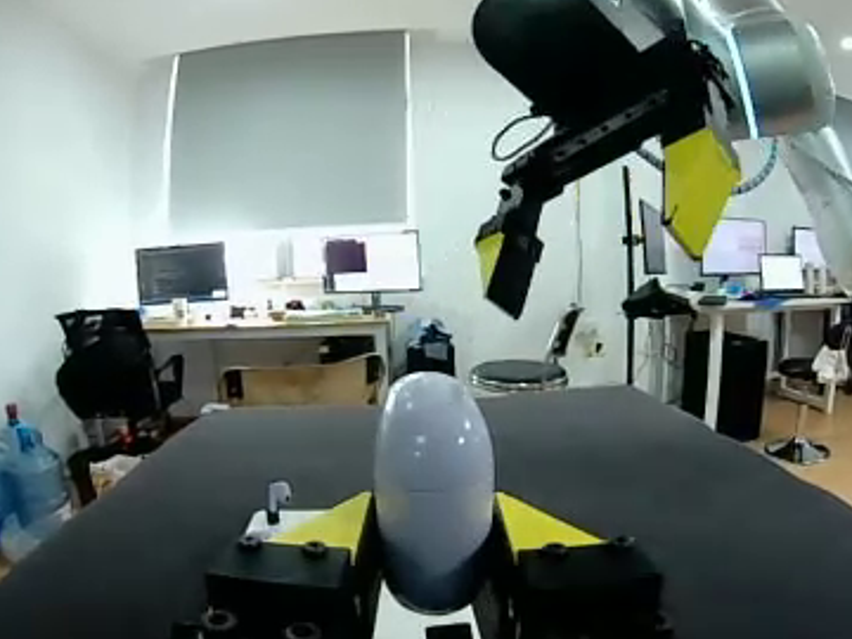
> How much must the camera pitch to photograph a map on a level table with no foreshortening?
roughly 84 degrees
